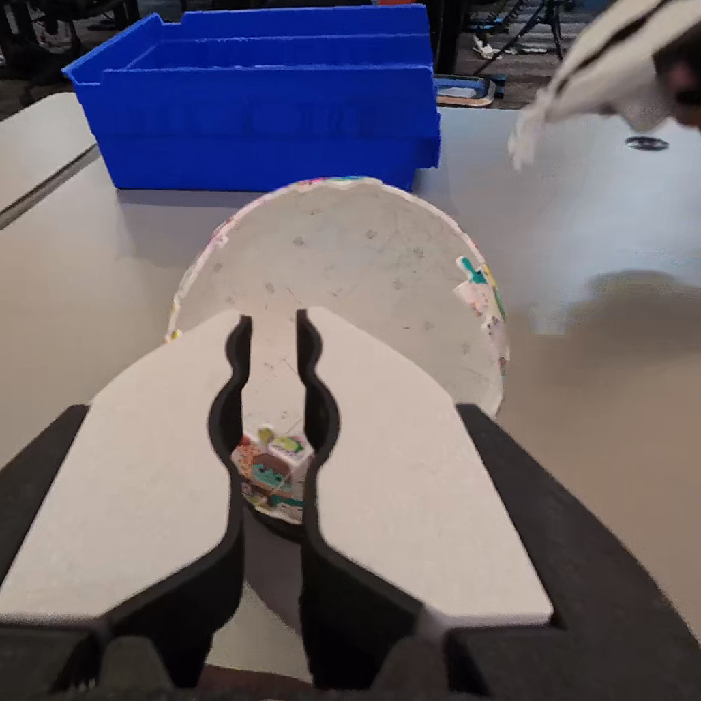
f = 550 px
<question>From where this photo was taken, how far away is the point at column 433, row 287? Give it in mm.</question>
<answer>About 182mm</answer>
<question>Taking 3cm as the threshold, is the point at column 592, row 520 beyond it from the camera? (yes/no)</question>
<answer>Yes</answer>
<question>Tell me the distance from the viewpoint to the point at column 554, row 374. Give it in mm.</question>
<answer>About 312mm</answer>
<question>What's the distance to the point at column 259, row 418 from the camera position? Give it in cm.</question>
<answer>About 17.5cm</answer>
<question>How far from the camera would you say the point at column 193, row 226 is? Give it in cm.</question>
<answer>About 42.7cm</answer>
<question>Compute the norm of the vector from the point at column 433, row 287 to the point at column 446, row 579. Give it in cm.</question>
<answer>About 12.4cm</answer>
